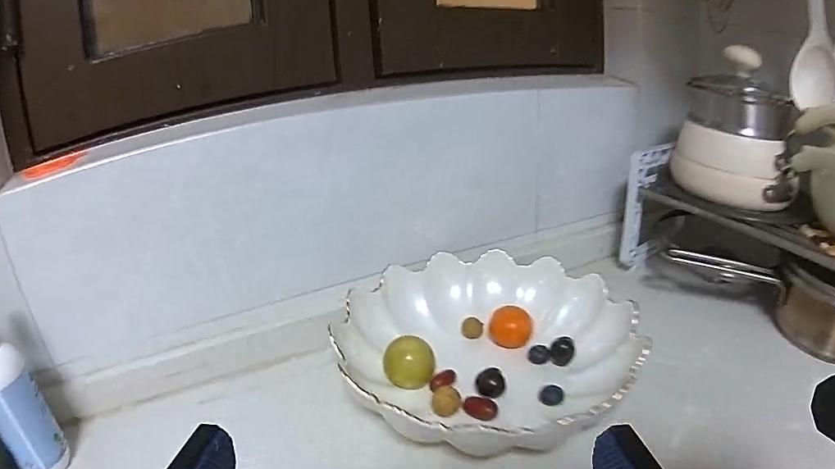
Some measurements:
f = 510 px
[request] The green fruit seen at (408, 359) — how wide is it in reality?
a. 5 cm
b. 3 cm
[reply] a.
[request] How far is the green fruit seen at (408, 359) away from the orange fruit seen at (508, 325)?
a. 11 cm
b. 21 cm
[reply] a.
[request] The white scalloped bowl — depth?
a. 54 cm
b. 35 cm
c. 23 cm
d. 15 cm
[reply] a.
